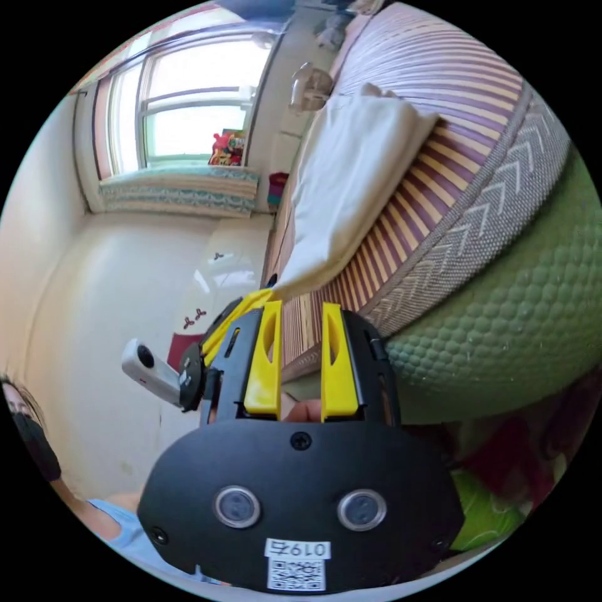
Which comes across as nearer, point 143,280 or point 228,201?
point 143,280

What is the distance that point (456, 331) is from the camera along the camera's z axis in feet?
0.21

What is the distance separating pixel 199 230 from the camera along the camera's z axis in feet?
5.26

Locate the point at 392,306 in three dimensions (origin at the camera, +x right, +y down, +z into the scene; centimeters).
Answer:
(5.9, 0.3, 10.4)

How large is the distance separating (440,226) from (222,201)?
2.03 m

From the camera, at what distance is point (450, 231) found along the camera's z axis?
0.212 feet

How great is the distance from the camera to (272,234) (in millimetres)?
1651

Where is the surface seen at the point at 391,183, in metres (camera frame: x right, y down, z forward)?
(0.061, -0.080, 0.095)

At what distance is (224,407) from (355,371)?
0.06 metres

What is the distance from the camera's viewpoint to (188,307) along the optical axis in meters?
1.17

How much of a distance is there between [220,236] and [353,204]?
5.831ft

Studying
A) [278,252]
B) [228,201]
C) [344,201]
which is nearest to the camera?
[344,201]

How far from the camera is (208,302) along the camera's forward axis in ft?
3.93

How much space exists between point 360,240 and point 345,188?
0.193ft

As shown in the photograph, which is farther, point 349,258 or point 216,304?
point 216,304

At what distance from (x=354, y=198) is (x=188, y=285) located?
1527 millimetres

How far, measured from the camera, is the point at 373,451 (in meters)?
0.04

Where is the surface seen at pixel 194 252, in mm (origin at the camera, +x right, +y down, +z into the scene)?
(-1010, -473, 1465)

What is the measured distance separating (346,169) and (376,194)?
0.08 meters

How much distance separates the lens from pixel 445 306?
7.1 cm

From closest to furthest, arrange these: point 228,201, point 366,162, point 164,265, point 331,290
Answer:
point 366,162 → point 331,290 → point 164,265 → point 228,201

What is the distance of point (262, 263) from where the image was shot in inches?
57.26

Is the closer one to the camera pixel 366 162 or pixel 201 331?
pixel 366 162
